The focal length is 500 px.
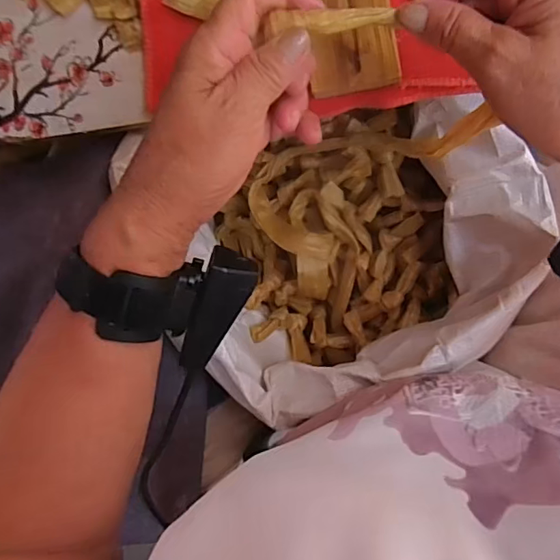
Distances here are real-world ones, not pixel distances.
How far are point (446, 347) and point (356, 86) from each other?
187mm

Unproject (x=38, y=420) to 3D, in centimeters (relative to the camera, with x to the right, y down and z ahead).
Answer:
(-11.5, 6.7, 26.5)

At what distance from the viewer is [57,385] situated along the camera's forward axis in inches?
10.45

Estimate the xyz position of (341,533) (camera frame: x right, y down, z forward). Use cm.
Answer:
(2.4, 9.5, 19.6)

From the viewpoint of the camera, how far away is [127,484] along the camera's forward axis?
0.987ft

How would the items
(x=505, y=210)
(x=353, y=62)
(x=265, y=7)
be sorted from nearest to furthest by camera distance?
1. (x=265, y=7)
2. (x=353, y=62)
3. (x=505, y=210)

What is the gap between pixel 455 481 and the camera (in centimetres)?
23.6

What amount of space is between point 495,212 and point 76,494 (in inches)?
12.34

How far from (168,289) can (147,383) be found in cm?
5.9

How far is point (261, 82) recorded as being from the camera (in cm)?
24.0

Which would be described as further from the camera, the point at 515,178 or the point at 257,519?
the point at 515,178

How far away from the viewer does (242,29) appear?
0.241 meters

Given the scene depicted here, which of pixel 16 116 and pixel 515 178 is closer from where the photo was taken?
pixel 515 178

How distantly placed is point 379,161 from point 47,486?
1.064 ft

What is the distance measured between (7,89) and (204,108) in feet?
0.802

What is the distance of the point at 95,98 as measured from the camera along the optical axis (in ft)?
1.253

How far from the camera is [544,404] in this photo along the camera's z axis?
275mm

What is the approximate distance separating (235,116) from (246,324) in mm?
233

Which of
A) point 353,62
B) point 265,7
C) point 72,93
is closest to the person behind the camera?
point 265,7

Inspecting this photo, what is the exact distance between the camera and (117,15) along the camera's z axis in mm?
367

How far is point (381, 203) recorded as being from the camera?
0.427 m

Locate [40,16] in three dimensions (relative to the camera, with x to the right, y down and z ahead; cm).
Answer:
(-17.7, -19.9, 38.7)

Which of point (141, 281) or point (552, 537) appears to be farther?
point (141, 281)
